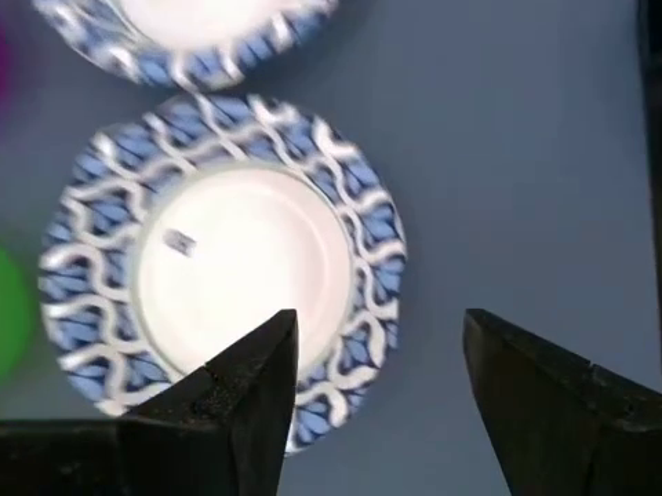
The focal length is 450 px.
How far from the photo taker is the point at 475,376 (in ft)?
0.316

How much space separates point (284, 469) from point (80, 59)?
28.3cm

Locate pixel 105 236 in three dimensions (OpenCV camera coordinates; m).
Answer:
(-0.125, -0.006, 0.249)

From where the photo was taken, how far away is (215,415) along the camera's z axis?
5.9 centimetres

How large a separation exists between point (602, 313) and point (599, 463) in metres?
0.235

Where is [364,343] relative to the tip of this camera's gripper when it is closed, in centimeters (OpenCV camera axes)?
(0.5, 2.9, 11.8)

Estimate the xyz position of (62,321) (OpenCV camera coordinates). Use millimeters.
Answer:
(-143, 39, 239)

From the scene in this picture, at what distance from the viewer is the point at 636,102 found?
262mm

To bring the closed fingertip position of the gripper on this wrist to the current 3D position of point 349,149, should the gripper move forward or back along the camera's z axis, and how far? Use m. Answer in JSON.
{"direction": "forward", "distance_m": 0.116}

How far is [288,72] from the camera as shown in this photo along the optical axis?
275mm

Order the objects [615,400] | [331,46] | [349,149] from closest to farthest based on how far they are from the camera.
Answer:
[615,400], [349,149], [331,46]

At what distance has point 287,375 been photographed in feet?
0.299

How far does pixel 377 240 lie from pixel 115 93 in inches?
7.57

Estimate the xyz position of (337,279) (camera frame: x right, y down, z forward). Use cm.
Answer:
(0.4, 1.8, 25.8)

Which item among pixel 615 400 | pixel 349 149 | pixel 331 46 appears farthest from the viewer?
pixel 331 46

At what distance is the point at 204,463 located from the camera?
0.167 feet

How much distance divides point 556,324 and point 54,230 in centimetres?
28.5

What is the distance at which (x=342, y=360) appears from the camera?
9.24 inches

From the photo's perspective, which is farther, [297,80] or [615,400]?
[297,80]

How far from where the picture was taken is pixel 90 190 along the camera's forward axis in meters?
0.241

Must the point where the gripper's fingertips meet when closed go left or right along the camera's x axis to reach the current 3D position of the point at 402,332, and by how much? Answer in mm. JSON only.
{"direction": "right", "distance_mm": 30}

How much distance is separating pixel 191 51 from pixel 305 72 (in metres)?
0.071

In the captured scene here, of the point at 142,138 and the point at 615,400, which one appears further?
the point at 142,138

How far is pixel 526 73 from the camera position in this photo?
0.873ft

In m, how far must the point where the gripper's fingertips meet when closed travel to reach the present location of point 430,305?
0.162

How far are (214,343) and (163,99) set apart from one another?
6.08 inches
